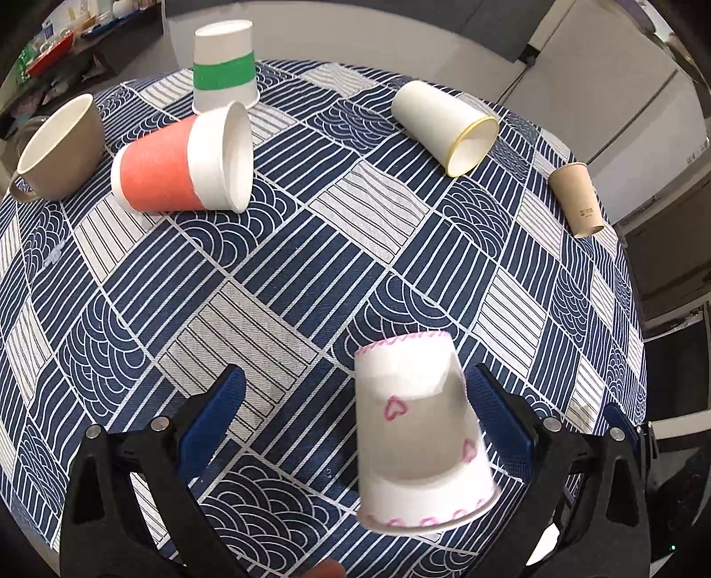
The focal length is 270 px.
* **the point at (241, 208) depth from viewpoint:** 165 mm
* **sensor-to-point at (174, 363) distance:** 134 mm
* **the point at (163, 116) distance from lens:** 191 mm
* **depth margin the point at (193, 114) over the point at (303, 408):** 54 mm
